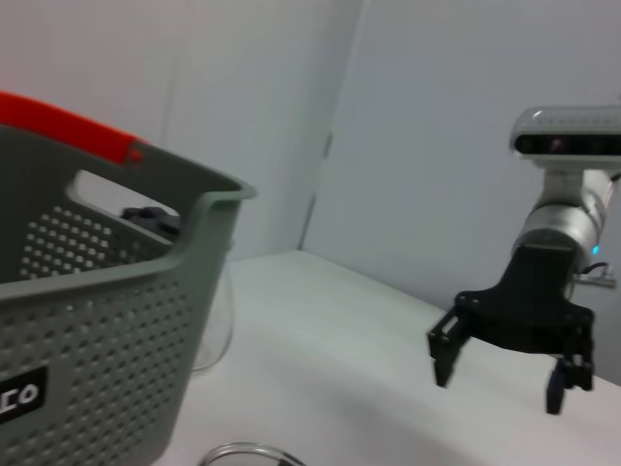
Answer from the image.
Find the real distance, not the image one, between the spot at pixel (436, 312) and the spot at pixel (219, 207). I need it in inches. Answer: 25.0in
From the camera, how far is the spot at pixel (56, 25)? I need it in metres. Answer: 0.515m
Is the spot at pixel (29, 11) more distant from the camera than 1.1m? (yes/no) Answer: No
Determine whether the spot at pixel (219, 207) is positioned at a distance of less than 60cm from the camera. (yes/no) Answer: Yes
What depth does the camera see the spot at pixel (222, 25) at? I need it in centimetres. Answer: 68.9cm
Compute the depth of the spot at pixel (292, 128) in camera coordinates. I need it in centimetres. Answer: 89.5cm
